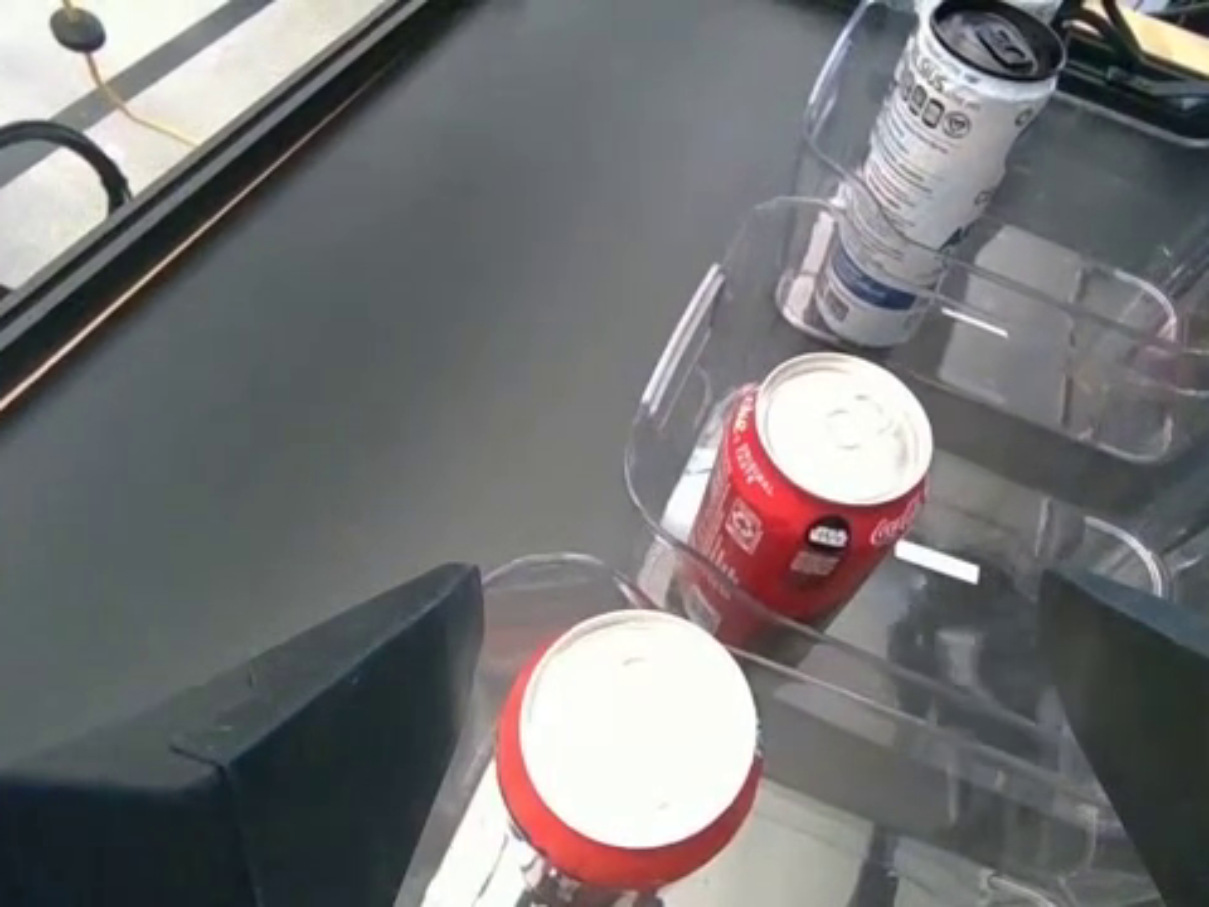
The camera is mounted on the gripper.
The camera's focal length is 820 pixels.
If you faced the camera, which of your ears, right or left, would be farther from the red coca-cola can located at <824, 457>?
Right
Suppose another picture is butted against this photo's right edge. Is the red coca-cola can located at <824, 457> nearer that shared border than the opposite edge?
Yes
A caption banner slides in from one edge of the photo. From which edge, top or bottom, must it come to cover the silver can located at <981, 61> before the red coca-cola can located at <824, 457>?
Top
